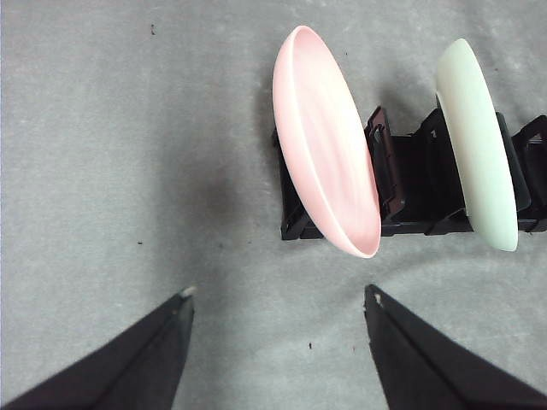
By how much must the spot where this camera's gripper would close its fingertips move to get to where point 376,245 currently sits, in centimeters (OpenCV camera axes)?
(8.3, 0.5, 21.4)

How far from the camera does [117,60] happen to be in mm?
426

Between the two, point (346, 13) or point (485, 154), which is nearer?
point (485, 154)

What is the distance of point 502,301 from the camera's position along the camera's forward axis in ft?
1.372

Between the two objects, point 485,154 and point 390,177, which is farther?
point 390,177

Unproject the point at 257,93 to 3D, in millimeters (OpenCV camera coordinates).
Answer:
(-26, -130, 450)

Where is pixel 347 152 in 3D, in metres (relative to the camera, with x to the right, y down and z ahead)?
(0.066, -0.052, 0.382)

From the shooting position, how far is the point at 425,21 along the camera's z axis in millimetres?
558

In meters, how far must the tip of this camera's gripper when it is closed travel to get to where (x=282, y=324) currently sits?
0.251

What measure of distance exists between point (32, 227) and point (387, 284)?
13.36 inches

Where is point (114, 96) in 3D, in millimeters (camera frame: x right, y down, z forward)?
(-173, -114, 409)

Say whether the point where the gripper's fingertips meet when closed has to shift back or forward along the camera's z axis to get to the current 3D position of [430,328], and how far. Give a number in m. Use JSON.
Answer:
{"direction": "back", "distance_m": 0.031}

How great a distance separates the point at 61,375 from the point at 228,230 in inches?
12.07

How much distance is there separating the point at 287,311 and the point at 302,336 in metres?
0.026

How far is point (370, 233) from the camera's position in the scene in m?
0.356

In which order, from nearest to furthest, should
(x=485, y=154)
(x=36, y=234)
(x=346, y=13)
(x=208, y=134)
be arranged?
1. (x=485, y=154)
2. (x=36, y=234)
3. (x=208, y=134)
4. (x=346, y=13)

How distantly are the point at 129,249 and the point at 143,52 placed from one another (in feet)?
0.746

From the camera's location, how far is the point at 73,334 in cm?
32.2

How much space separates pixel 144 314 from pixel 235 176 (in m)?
0.159

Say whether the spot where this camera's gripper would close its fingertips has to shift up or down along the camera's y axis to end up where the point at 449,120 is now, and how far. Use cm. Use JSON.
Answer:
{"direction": "up", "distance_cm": 10.1}

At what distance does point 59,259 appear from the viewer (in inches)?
13.41

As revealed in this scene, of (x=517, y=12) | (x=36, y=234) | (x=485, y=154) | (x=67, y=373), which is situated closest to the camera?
(x=67, y=373)

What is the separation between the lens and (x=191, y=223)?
0.377 meters

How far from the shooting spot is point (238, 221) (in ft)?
1.274

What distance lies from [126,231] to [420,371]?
328 millimetres

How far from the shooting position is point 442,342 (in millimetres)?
86

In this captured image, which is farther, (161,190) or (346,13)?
(346,13)
